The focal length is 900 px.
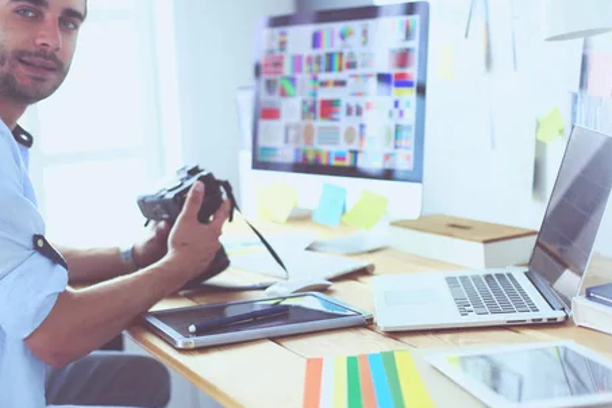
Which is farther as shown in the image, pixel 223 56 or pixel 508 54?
pixel 223 56

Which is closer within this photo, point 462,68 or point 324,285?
point 324,285

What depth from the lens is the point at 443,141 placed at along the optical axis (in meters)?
2.16

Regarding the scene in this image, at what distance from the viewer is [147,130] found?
2.77m

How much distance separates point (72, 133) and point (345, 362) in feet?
5.91

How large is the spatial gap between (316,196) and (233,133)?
0.77 metres

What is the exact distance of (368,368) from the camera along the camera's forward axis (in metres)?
1.08

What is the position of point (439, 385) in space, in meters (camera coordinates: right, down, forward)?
(0.15, 0.20, 1.01)

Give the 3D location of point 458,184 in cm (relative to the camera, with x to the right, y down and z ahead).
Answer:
(36, -5, 212)

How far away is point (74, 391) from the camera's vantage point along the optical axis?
5.99 ft

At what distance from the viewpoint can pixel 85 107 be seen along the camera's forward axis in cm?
271

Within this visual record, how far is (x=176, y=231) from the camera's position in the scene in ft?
4.90

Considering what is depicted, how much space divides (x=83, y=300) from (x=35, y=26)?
55 cm

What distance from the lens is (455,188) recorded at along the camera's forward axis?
6.99 ft

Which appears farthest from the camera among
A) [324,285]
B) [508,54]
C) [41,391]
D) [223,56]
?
[223,56]

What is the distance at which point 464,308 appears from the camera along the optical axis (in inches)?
52.3

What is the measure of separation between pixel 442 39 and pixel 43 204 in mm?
1274

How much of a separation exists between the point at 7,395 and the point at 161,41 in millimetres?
1593

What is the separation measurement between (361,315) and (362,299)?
0.16 meters

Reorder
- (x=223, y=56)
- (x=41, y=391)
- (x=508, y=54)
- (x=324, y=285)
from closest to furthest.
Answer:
(x=41, y=391) < (x=324, y=285) < (x=508, y=54) < (x=223, y=56)

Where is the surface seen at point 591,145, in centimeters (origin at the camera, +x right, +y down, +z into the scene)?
(45, -9, 142)

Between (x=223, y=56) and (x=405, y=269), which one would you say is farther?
(x=223, y=56)

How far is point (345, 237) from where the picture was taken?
6.39 ft
